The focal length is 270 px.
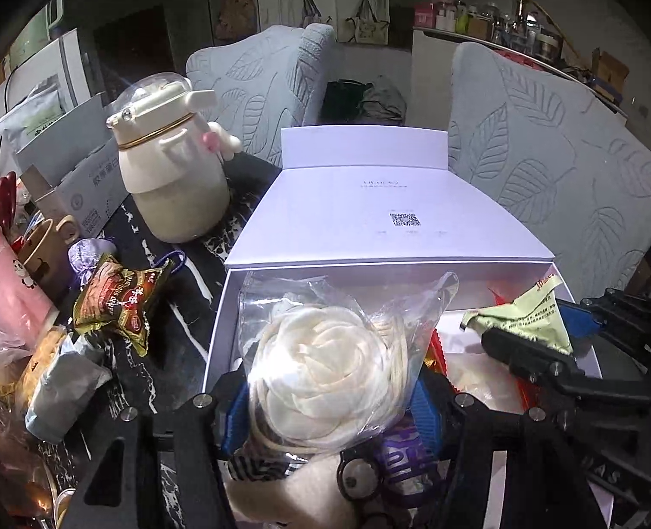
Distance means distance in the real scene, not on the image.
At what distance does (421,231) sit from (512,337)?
87mm

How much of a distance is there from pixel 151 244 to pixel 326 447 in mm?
275

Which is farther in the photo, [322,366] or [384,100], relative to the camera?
[384,100]

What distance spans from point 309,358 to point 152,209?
20.2cm

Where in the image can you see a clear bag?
(328,375)

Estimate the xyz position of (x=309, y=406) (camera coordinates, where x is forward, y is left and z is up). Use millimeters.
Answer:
(82, 6, -48)

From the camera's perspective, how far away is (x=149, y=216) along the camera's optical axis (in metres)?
0.205

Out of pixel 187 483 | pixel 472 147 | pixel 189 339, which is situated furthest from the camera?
pixel 472 147

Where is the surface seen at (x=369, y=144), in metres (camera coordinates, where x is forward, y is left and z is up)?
(0.306, -0.054, 0.151)

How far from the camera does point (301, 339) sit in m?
0.098

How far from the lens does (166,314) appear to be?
0.626 ft

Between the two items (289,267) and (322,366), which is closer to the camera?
(322,366)

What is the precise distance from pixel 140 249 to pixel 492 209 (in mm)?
361

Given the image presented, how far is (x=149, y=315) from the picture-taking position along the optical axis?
0.173 meters

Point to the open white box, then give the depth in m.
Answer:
(220, 328), 0.121 m

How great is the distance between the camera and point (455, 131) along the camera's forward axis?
337 millimetres

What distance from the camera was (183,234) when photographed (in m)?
0.228

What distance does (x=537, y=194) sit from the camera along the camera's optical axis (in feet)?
0.947

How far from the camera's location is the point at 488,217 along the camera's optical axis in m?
0.185
